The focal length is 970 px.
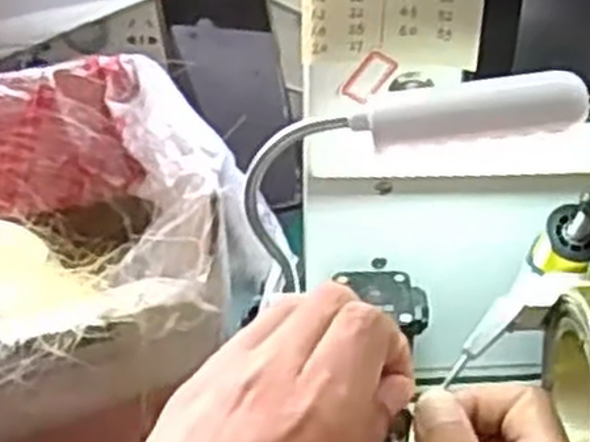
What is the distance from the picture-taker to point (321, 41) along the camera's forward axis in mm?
404

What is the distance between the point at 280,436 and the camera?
1.099 feet

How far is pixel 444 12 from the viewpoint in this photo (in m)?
0.40

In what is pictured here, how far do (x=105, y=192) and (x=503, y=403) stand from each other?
0.957ft

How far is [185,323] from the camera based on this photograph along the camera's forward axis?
1.590 feet

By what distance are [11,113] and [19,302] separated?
0.11 metres

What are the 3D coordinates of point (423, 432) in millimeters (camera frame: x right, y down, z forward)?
(52, 84, 388)

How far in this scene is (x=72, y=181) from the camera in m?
0.58

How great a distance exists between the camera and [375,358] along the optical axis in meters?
0.36

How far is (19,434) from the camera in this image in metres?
0.47

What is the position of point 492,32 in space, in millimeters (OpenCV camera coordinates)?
(82, -79, 394)

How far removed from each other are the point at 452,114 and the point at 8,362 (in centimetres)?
24.0

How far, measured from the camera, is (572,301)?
40.1 centimetres

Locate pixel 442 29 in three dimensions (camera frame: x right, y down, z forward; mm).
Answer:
(62, -81, 400)

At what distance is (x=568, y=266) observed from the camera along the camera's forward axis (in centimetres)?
41.1
